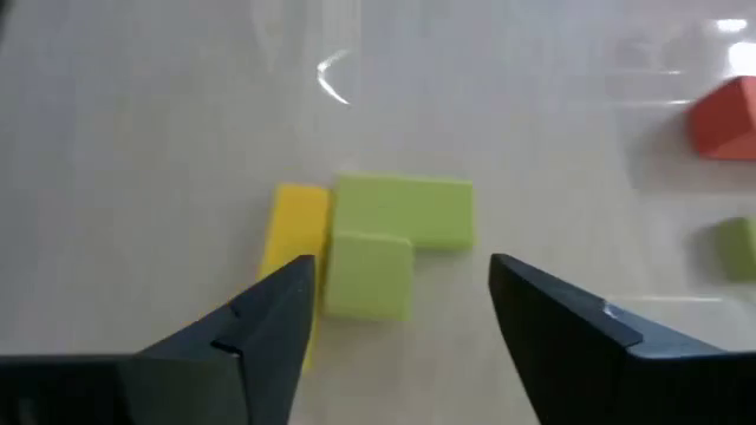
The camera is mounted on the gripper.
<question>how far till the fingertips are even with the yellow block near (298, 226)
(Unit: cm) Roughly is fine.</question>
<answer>approximately 4 centimetres</answer>
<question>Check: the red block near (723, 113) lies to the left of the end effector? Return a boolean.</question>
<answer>false</answer>
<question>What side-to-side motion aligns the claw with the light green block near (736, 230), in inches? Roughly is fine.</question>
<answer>6 inches to the right</answer>
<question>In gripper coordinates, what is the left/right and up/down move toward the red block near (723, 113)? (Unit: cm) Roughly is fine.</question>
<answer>15 centimetres to the right / 4 centimetres up</answer>
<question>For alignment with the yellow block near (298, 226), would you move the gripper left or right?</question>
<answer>left</answer>
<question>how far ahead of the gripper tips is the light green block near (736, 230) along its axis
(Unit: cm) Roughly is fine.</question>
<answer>approximately 6 centimetres</answer>
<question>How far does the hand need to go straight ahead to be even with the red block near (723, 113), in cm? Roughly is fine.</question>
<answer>approximately 8 centimetres</answer>
